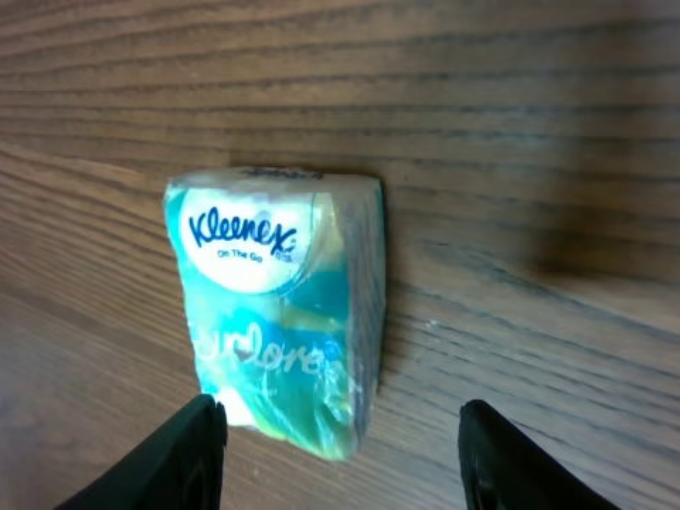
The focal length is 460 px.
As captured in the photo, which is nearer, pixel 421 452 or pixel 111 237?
pixel 421 452

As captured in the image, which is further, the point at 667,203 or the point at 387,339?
the point at 387,339

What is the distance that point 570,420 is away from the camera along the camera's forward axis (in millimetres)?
120

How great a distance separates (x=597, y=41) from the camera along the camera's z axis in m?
0.089

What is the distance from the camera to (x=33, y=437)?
28.2 cm

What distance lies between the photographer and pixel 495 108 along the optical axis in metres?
0.102

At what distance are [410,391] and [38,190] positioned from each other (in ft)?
0.554

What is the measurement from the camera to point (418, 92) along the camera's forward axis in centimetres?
10.9

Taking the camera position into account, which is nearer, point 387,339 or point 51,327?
point 387,339

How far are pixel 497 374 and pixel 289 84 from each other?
97 mm

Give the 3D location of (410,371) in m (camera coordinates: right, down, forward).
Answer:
(0.021, 0.035, 0.138)

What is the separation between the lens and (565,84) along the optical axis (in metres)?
0.094

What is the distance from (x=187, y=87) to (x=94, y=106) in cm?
4.5

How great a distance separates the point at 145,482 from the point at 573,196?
9.8 cm

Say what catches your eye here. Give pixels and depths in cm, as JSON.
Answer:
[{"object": "table", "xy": [612, 169], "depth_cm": 9.6}, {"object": "pack", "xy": [279, 312], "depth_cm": 11.0}]

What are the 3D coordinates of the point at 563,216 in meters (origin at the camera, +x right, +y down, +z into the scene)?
(0.051, -0.009, 0.103)

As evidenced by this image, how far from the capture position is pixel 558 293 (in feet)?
0.360

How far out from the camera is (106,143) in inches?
6.44
